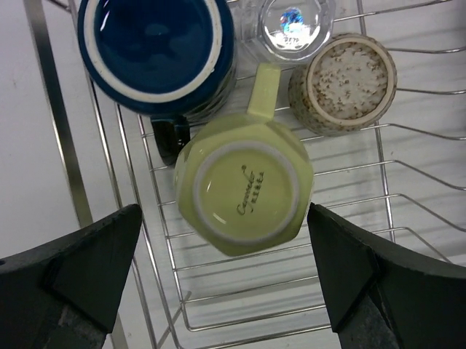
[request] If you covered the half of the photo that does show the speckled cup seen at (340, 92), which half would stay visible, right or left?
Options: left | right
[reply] left
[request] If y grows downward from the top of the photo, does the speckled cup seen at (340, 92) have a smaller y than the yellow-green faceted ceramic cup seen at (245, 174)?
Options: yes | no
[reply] yes
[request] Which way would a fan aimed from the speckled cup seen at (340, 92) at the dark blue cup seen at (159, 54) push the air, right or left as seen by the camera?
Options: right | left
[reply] left
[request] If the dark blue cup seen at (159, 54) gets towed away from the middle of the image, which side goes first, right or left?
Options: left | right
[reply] left
